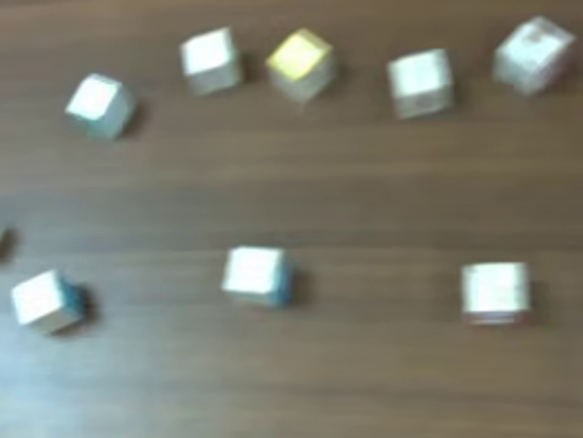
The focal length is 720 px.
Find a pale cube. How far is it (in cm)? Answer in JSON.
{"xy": [535, 52], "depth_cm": 47.6}
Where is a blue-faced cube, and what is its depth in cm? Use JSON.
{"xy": [105, 105], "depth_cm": 52.8}
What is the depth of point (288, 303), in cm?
48.6
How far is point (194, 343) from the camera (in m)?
0.489
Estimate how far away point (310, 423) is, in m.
0.458
